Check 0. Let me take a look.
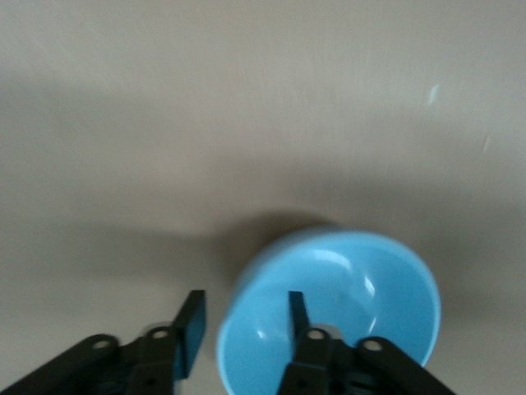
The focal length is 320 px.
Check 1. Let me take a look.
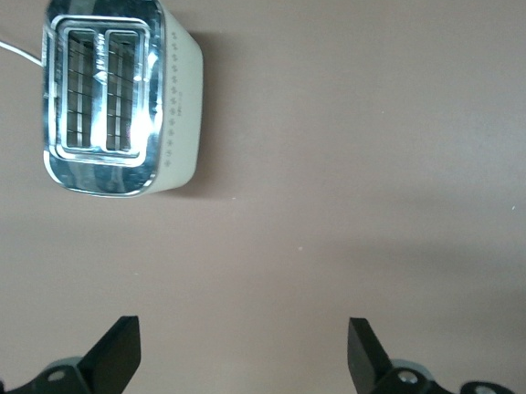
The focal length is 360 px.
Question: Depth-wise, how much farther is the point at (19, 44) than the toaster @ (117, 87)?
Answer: Roughly 16.2 centimetres.

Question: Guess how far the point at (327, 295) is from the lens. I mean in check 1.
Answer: Roughly 59.2 centimetres.

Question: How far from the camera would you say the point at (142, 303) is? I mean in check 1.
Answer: Roughly 63.4 centimetres.

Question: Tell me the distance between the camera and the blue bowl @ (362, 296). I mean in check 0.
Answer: Roughly 21.6 centimetres.

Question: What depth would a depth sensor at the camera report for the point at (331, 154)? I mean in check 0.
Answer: Roughly 20.1 centimetres.

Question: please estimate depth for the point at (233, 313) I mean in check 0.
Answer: Roughly 15.8 centimetres.

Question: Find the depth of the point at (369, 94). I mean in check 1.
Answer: Roughly 55.3 centimetres.

